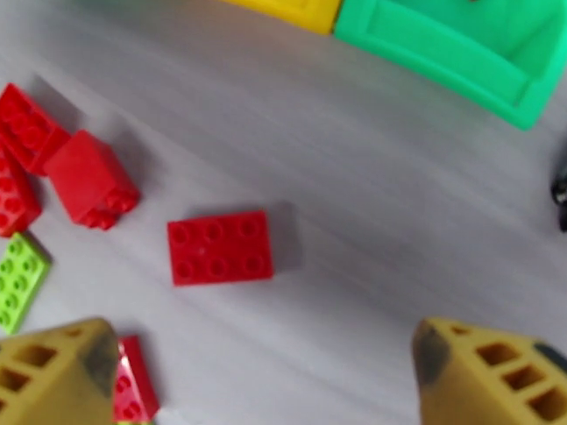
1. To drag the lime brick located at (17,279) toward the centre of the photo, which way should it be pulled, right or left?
right
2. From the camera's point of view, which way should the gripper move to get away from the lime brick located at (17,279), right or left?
right
